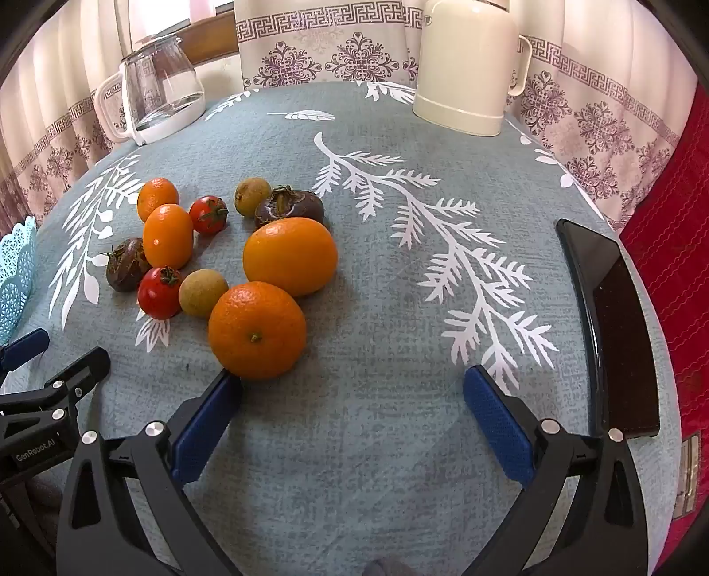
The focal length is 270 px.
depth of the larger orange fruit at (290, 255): 0.112 m
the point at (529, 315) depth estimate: 0.124 m
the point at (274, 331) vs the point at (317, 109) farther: the point at (317, 109)
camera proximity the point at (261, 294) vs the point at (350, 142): the point at (261, 294)
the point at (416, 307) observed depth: 0.128 m
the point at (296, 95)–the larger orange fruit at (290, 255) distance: 0.387 m
